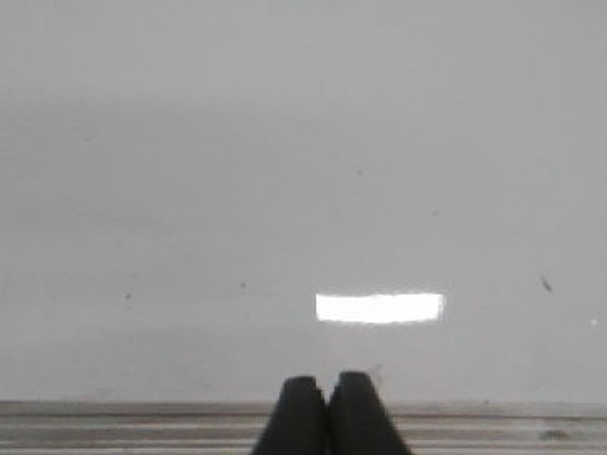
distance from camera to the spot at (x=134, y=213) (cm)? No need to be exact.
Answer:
17 centimeters
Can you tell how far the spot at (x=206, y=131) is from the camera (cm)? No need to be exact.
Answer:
17 centimeters
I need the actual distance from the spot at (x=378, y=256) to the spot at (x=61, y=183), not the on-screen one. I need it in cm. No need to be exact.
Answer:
7 centimeters
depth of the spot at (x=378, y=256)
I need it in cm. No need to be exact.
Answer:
17 centimeters
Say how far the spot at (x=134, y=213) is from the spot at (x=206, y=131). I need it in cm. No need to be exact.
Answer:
2 centimeters
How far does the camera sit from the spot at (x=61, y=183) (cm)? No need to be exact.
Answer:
17 centimeters
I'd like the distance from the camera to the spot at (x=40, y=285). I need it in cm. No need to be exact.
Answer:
17 centimeters
